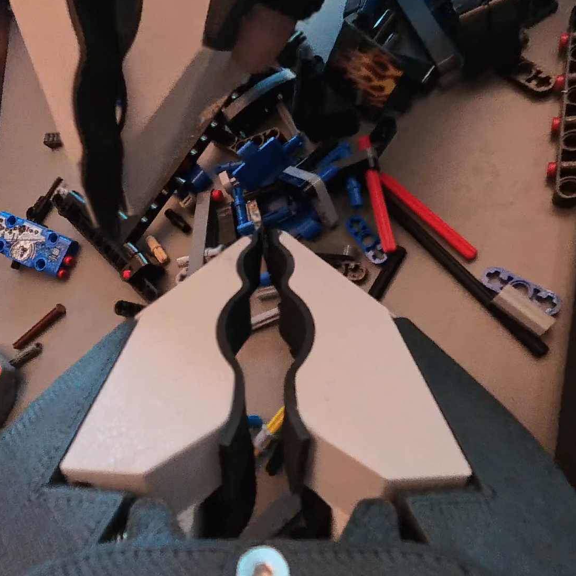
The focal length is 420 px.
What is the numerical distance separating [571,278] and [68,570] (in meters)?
0.146

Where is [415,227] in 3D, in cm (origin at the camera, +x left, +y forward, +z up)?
(-4.5, 15.3, 2.2)

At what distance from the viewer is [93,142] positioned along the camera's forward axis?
116 millimetres

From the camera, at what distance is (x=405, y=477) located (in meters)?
0.065

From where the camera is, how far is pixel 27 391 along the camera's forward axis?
221mm

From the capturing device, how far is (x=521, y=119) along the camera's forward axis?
15.2cm

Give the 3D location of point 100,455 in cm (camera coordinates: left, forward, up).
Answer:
(3.0, 6.5, -2.6)

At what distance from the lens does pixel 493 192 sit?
0.150 m

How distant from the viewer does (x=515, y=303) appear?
12.9cm

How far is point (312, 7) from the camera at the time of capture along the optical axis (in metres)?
0.123

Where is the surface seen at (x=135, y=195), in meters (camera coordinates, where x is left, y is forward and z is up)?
(0.047, 0.126, 0.029)

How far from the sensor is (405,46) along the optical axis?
0.175m

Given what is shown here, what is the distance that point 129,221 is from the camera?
0.650ft
